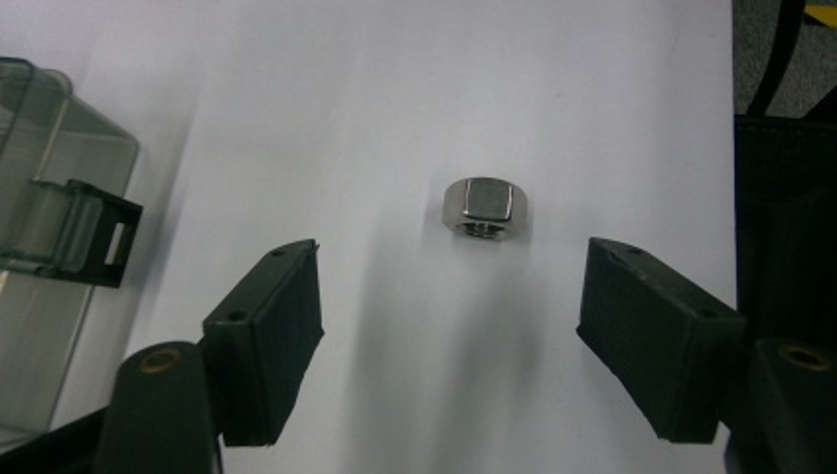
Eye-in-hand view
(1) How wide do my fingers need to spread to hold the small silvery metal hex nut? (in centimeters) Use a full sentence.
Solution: A grasp on the small silvery metal hex nut requires a jaw opening of about 2.2 centimeters.
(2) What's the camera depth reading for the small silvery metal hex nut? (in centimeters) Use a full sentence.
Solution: Seen from the camera, the small silvery metal hex nut lies at a depth of 11.3 centimeters.
